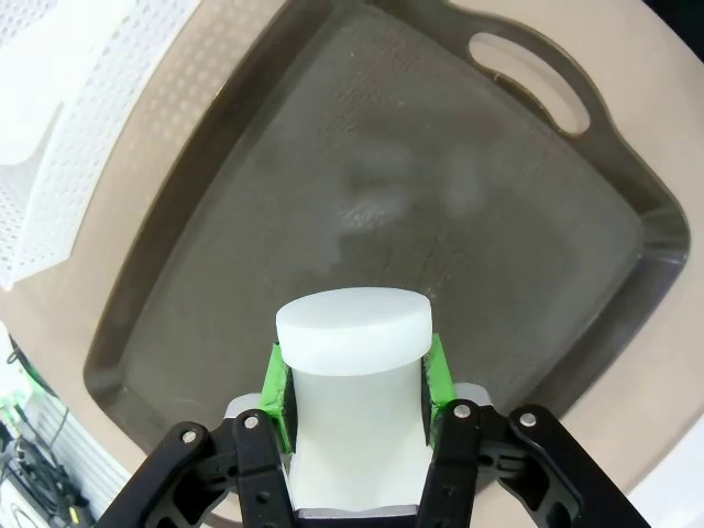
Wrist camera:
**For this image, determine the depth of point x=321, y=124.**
Roughly 239 mm.

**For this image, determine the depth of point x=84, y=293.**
Roughly 296 mm.

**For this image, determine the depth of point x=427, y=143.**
Roughly 229 mm.

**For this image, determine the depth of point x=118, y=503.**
Roughly 67 mm.

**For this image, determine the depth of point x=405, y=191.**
Roughly 236 mm.

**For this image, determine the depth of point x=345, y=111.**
Roughly 234 mm.

